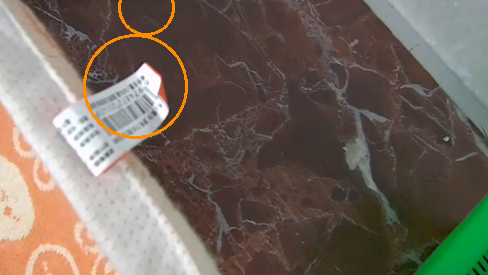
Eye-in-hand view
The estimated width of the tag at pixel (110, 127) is 1.7 cm.
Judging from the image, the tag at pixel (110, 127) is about 2.9 cm long.
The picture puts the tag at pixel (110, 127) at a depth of 10.9 cm.
